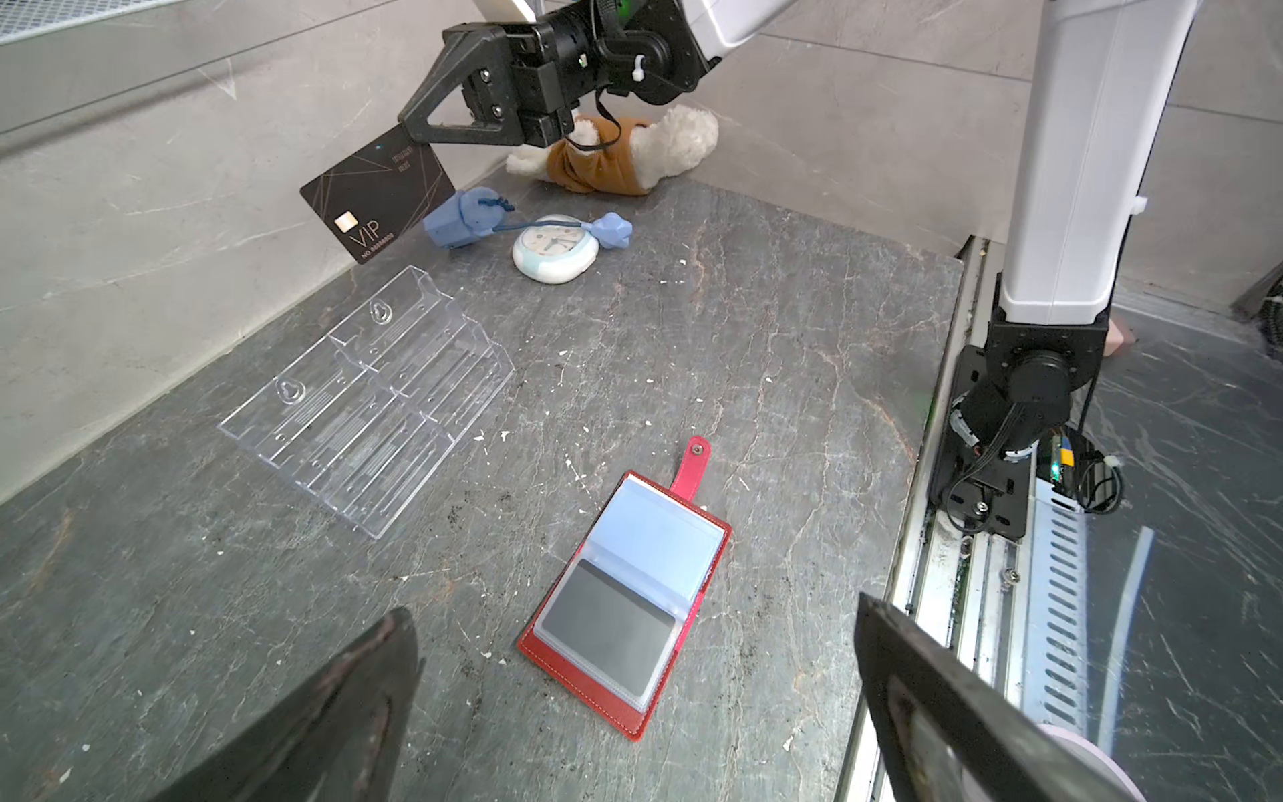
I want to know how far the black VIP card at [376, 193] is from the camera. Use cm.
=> about 29.7 cm
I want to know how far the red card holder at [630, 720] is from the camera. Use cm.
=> about 29.9 cm
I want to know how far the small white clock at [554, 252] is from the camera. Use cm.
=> about 56.6 cm
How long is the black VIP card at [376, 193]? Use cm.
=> about 8.3 cm
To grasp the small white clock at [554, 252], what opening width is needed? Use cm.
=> about 9.8 cm
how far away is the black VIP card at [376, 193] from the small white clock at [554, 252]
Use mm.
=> about 279 mm
